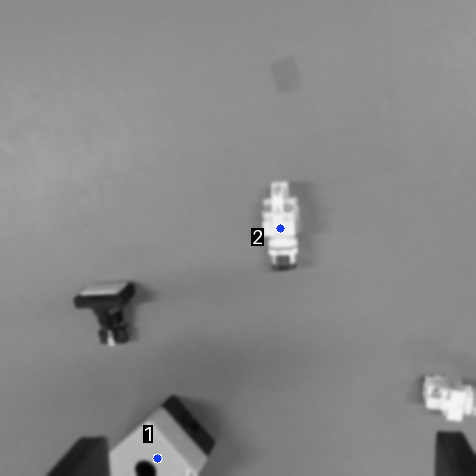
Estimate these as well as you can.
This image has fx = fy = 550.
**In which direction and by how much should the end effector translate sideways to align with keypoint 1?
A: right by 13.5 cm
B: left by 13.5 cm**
B

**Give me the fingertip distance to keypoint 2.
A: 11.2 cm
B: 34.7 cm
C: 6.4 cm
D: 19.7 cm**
B

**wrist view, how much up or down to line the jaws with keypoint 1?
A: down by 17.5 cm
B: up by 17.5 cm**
A

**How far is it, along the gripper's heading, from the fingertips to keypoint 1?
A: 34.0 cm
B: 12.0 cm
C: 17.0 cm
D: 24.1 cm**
A

